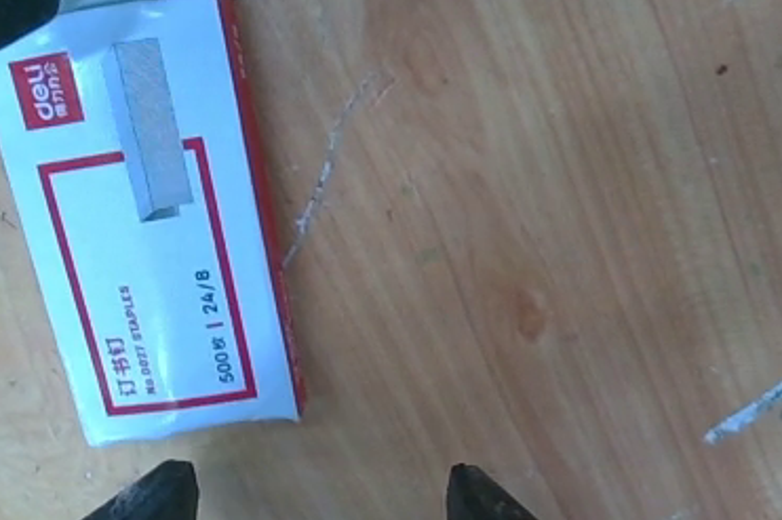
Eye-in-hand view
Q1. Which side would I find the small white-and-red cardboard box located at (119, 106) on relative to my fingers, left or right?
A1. Left, that's it.

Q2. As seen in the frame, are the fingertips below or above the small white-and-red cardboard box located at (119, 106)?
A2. In the frame, the fingertips are below the small white-and-red cardboard box located at (119, 106).

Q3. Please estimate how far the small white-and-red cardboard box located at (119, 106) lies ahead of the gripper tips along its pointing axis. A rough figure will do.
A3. 3 centimeters.

